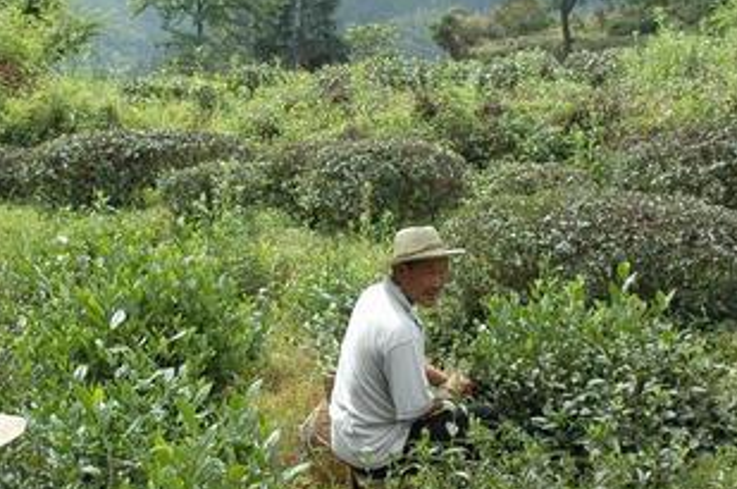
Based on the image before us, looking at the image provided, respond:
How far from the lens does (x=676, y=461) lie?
13.0 ft

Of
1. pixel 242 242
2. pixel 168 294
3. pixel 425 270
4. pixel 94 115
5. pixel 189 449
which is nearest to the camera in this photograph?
pixel 189 449

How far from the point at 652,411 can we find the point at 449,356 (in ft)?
4.87

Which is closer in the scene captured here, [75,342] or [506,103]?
[75,342]

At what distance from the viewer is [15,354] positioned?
5895 mm

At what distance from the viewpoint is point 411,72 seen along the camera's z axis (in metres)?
17.3

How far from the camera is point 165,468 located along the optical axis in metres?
3.42

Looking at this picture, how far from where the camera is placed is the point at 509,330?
19.2 ft

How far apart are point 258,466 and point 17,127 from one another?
1461cm

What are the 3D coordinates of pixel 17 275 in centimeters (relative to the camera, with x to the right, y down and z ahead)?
(-230, 20, 789)

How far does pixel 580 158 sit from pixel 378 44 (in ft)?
108

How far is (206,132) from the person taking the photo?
14738 mm

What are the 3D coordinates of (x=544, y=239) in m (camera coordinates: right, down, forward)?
(1.06, -0.02, 7.35)

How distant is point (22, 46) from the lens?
19335mm

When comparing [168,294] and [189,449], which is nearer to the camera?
[189,449]

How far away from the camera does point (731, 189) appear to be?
9.42 metres

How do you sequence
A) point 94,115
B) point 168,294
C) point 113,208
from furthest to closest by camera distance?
point 94,115
point 113,208
point 168,294

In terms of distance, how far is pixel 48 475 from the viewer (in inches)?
179

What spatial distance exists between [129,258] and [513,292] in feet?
7.36

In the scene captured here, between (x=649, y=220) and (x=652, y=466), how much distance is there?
3.76 m

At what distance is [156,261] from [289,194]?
5460mm

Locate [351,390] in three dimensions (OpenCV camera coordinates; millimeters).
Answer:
(-75, 651, 5384)

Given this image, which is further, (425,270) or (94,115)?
(94,115)
